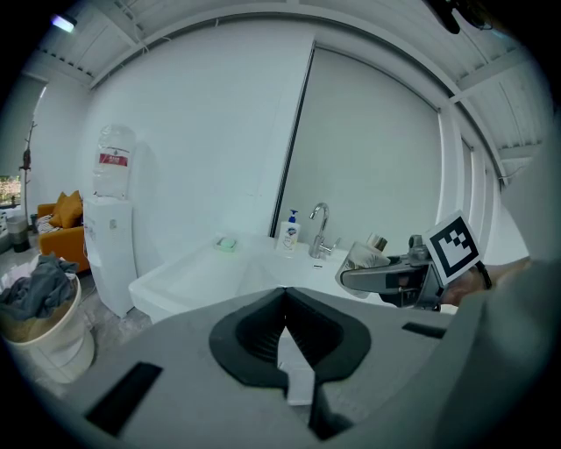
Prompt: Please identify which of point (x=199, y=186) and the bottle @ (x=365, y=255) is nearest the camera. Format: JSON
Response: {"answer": "bottle @ (x=365, y=255)"}

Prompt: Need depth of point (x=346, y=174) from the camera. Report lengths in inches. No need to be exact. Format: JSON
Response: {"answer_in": 31}

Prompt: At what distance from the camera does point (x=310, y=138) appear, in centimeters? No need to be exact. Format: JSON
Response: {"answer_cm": 77}

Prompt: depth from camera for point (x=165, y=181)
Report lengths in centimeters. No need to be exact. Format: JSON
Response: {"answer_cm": 64}

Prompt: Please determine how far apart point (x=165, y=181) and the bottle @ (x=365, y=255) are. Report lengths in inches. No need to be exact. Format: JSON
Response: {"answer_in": 39}

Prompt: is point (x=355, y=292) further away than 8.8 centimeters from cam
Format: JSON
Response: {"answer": true}

